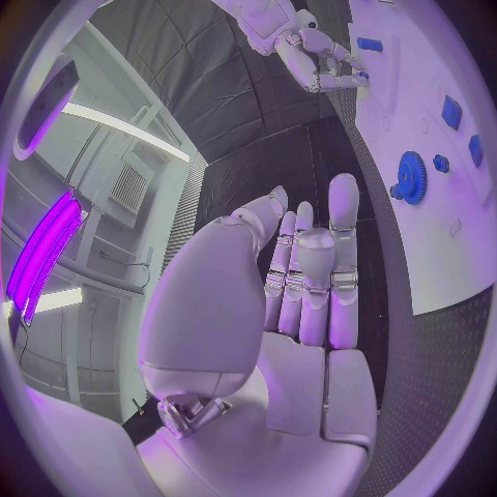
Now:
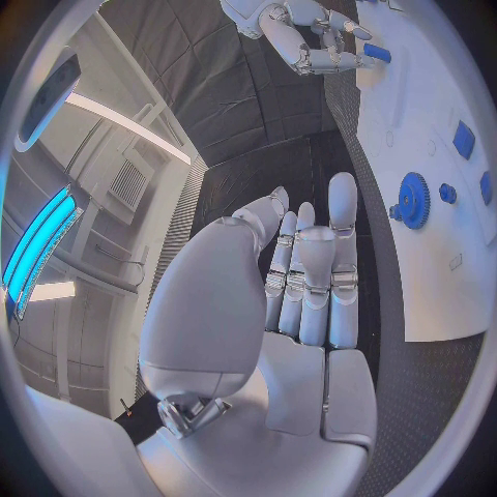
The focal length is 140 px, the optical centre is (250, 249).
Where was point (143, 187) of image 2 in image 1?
[144, 190]
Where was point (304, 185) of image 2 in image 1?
[305, 173]
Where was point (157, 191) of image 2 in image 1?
[158, 192]
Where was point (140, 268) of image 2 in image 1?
[145, 269]
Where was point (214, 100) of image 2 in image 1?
[211, 96]
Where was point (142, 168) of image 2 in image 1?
[142, 170]
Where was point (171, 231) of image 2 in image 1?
[174, 230]
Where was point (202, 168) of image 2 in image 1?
[202, 165]
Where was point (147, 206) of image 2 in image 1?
[149, 208]
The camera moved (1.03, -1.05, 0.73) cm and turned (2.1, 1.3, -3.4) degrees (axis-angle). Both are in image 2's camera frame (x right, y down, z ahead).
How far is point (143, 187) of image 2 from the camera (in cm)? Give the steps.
In image 1: (144, 190)
Lens distortion: too large to triangulate
Estimated depth: about 147.4 cm
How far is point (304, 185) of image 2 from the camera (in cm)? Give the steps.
In image 1: (305, 173)
Lens distortion: too large to triangulate
Estimated depth: about 80.7 cm
